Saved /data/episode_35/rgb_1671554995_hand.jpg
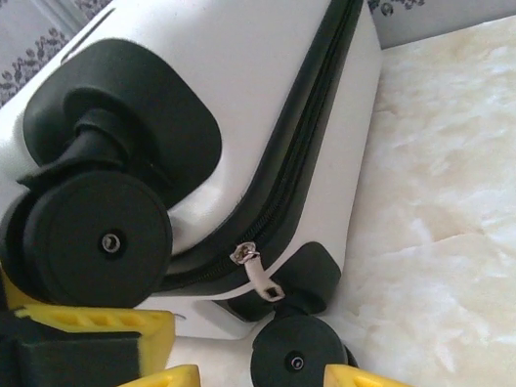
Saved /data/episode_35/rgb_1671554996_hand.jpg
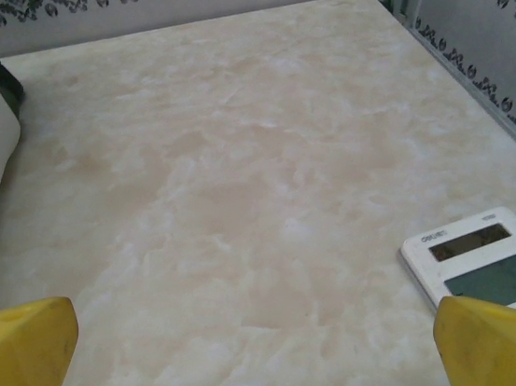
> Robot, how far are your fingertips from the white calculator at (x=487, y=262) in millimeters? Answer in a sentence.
Distance is 177 millimeters.
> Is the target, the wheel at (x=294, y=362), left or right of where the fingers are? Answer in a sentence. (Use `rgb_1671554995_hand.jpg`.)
I'm going with right.
